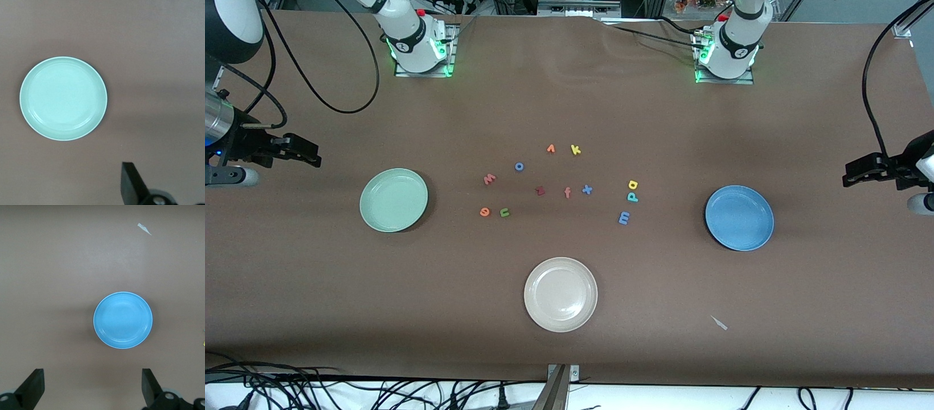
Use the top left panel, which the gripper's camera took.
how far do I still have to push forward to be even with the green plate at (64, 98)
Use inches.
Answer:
15
